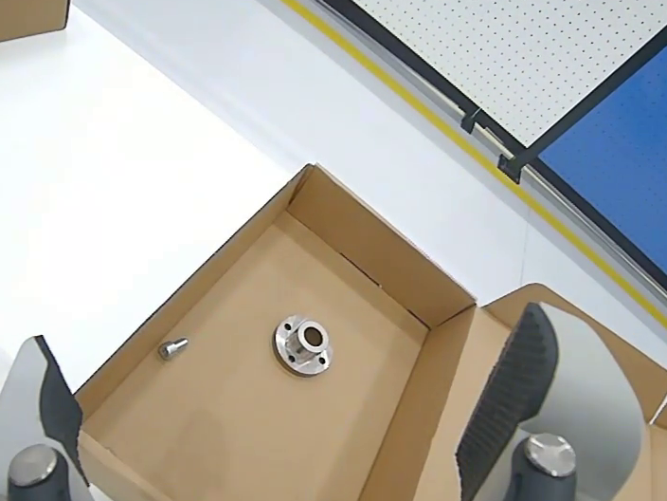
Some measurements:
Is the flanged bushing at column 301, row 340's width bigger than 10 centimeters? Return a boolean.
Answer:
False
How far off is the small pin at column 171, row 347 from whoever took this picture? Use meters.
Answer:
0.34 meters
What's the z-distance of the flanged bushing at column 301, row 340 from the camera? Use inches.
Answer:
15 inches
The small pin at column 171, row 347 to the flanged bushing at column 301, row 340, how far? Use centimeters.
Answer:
10 centimeters
